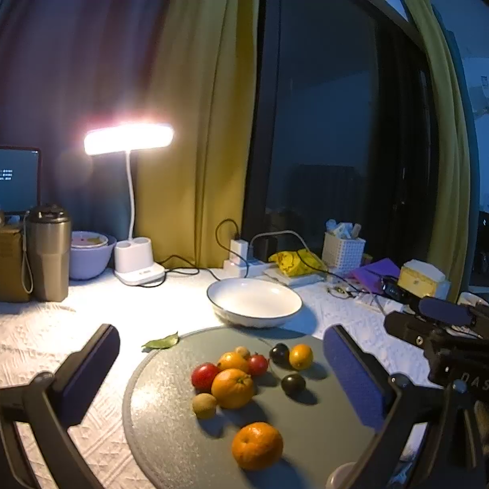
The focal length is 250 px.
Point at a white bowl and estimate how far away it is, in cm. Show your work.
Pixel: (246, 302)
Edge pixels: (208, 297), (301, 309)
Size in the image = √((301 − 208)² + (309 − 297)²) = 94 px
Physical size ≈ 17.1 cm
Depth = focal length × physical size ÷ size in the image = 250 × 17.1 ÷ 94 = 45.5 cm
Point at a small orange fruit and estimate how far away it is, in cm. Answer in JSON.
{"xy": [257, 444], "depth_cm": 14.9}
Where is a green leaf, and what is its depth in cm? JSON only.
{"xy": [171, 340], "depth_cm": 33.3}
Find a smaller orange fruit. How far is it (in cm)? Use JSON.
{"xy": [300, 358], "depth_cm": 28.2}
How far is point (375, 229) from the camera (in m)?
1.069
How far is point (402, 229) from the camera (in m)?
0.939
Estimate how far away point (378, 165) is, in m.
0.951
